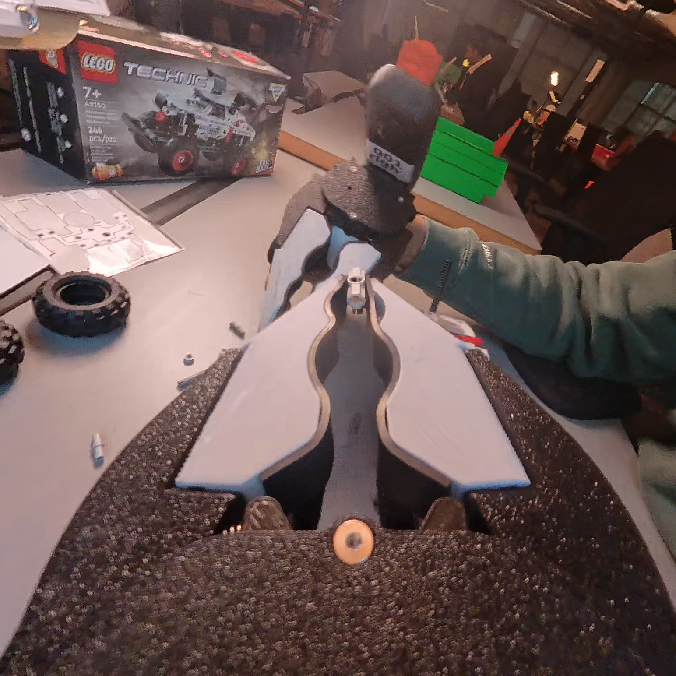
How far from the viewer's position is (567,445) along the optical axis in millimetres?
69

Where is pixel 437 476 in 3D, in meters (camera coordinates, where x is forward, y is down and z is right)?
(0.066, 0.025, 0.019)

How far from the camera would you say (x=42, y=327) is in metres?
0.266

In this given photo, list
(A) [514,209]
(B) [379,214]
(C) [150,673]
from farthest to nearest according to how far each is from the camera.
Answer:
(A) [514,209], (B) [379,214], (C) [150,673]

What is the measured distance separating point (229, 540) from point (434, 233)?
1.130ft

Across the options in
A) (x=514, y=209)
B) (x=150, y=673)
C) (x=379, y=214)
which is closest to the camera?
(x=150, y=673)

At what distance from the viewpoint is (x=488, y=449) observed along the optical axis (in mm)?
70

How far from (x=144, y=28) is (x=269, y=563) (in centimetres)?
54.2

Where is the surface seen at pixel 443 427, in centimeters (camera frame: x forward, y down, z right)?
(7.4, 1.9, 2.3)

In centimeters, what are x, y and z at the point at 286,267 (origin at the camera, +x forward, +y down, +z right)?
(23.8, -4.9, -3.3)

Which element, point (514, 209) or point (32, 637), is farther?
point (514, 209)

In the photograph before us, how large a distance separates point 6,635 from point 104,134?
40.8 centimetres

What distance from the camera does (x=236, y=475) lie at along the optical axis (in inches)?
2.70

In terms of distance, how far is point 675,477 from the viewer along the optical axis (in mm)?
310

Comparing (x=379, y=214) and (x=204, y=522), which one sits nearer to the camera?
(x=204, y=522)

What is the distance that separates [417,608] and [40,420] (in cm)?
25.7

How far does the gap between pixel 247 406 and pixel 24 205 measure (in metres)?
0.385

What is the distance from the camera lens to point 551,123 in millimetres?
3989

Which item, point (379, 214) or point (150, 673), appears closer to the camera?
point (150, 673)

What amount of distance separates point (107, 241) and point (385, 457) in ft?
1.198

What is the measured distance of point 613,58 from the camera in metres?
4.410

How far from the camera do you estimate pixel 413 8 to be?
426.6 centimetres

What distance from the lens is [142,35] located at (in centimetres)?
36.8
